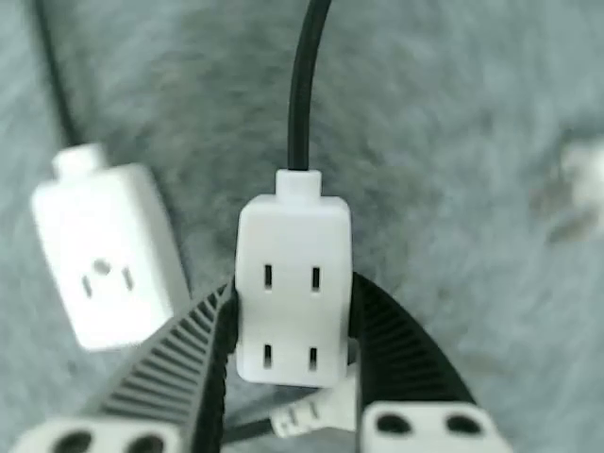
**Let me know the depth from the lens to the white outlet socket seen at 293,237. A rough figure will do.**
It's roughly 0.11 m from the lens.

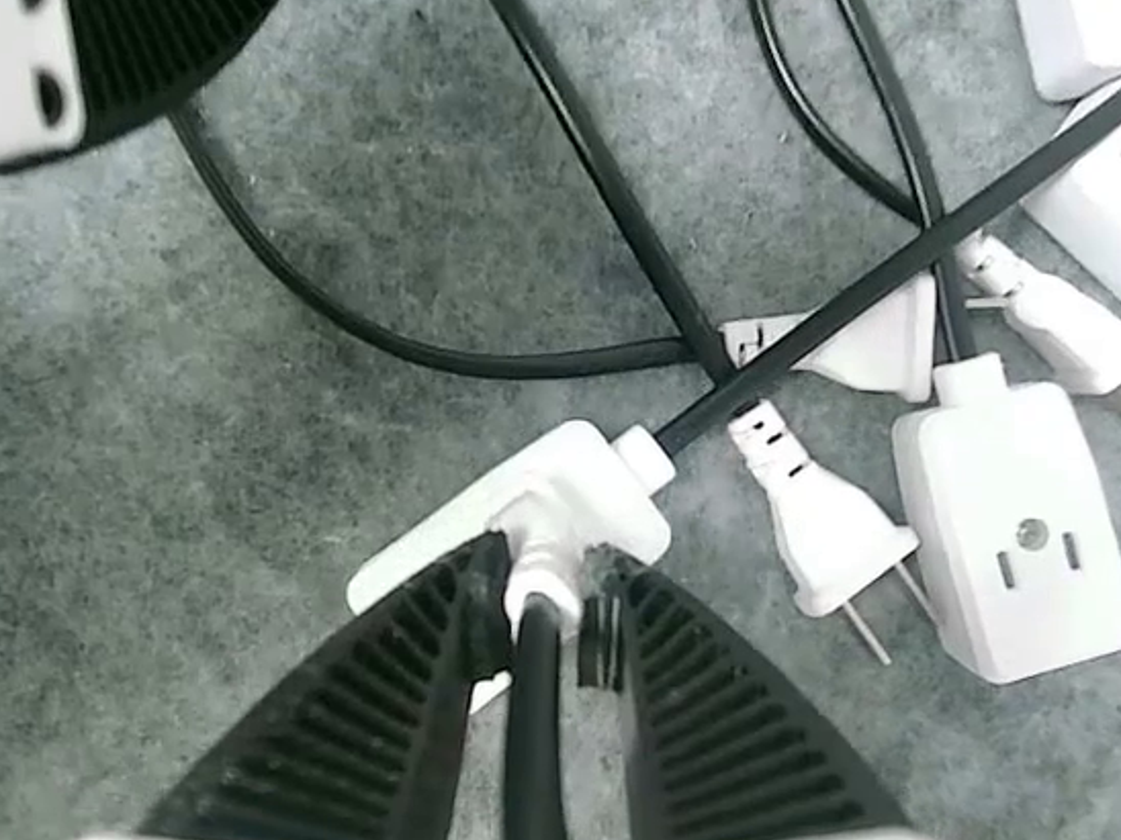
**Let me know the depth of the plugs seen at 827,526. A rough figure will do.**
It's roughly 0.17 m from the lens.

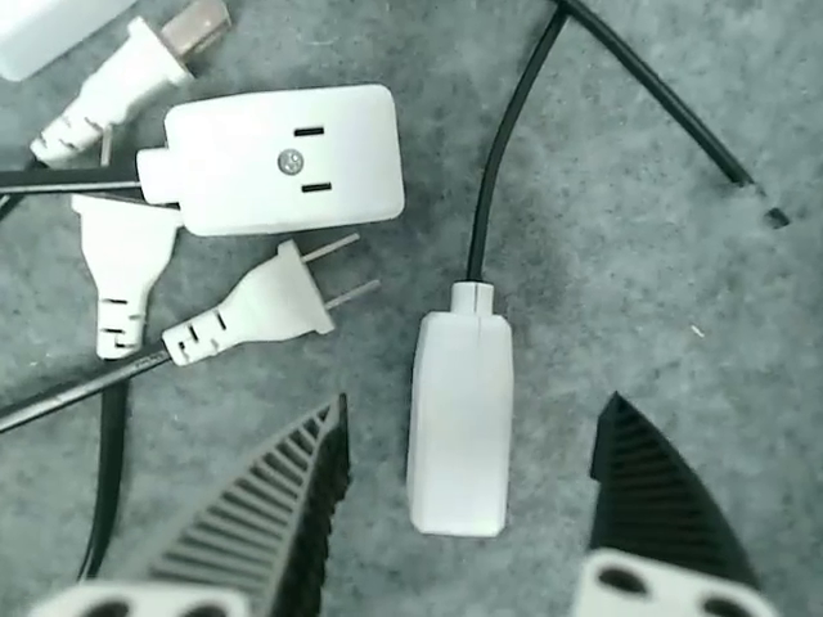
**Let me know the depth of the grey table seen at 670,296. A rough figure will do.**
It's roughly 0.17 m from the lens.

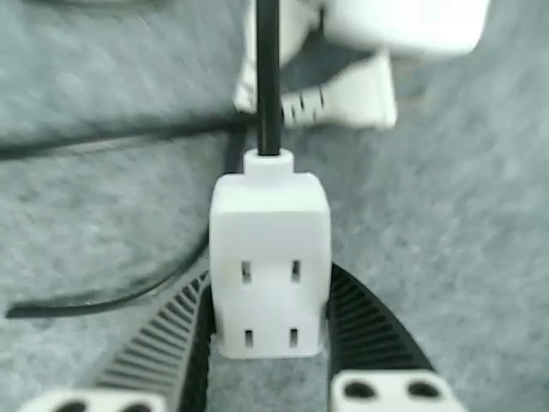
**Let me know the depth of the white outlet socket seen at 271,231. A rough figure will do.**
It's roughly 0.10 m from the lens.

